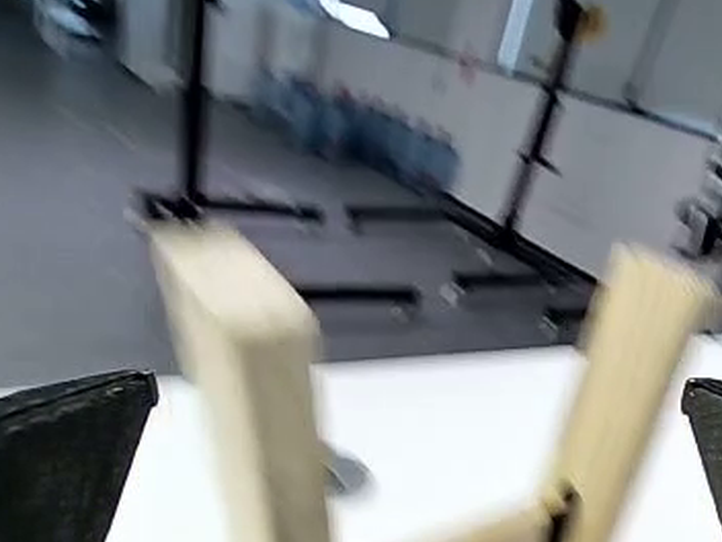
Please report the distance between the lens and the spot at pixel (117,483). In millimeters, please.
94 millimeters
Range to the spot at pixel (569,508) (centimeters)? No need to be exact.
19 centimeters
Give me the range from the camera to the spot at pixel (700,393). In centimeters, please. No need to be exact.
9 centimeters
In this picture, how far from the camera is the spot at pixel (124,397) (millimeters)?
94 millimeters
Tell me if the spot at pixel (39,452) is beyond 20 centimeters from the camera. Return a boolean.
False
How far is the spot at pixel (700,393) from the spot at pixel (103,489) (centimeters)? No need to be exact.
9 centimeters
